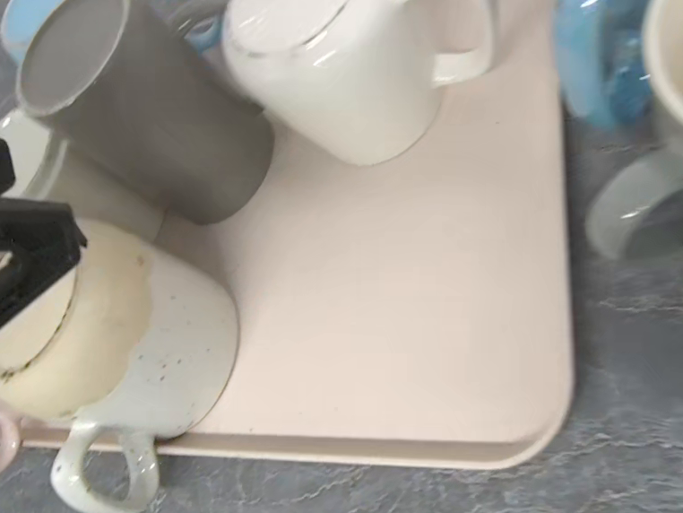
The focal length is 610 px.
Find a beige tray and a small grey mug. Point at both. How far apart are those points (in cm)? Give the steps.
Beige tray: pixel (394, 273), depth ≈ 30.1 cm
Small grey mug: pixel (114, 78), depth ≈ 27.8 cm
Difference in the image plane ≈ 15.4 cm
Depth difference = 30.1 − 27.8 = 2.3 cm
Straight-line distance = √(difference in the image plane² + depth difference²) = √(15.4² + 2.3²) = 15.6 cm
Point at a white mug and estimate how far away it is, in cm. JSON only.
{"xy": [334, 60], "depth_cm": 25.7}
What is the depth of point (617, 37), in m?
0.20
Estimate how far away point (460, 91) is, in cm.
32.3
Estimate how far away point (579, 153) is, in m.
0.28
